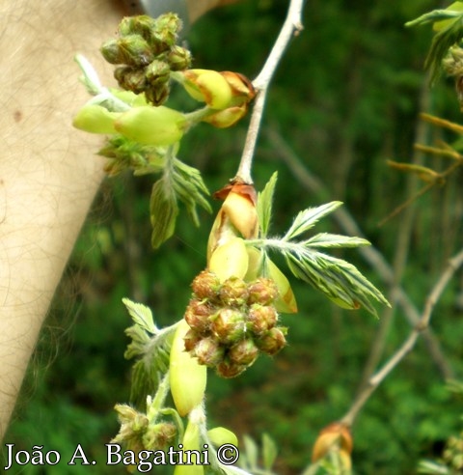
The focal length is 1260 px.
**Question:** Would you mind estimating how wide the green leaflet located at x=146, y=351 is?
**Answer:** ~1.2 cm

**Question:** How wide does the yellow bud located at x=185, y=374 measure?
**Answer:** ~1.0 cm

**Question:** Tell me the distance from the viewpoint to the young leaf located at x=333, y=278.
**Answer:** ~33.6 cm

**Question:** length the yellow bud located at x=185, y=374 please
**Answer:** ~2.2 cm

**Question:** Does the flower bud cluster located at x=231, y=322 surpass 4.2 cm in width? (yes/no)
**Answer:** no

